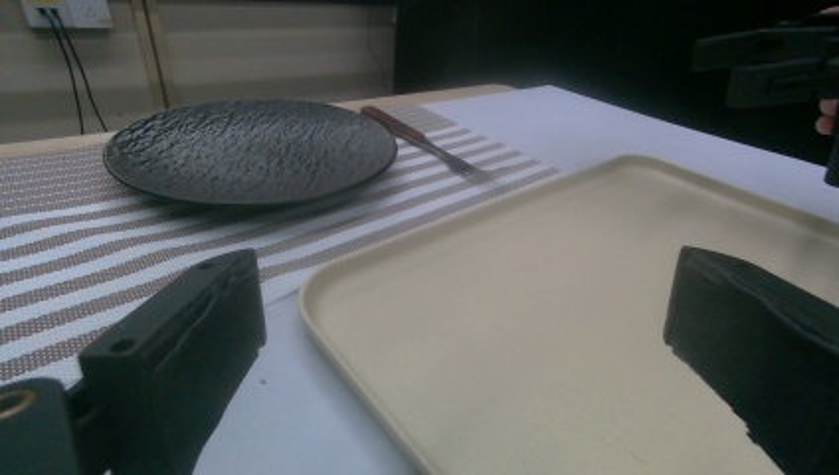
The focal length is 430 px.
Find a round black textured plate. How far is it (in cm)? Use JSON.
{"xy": [248, 149], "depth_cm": 35.5}
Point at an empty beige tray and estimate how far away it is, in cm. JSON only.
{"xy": [555, 295], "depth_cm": 24.2}
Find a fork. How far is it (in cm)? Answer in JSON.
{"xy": [420, 141], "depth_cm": 42.1}
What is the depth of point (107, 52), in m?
1.172
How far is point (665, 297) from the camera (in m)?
0.251
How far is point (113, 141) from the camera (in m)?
0.307
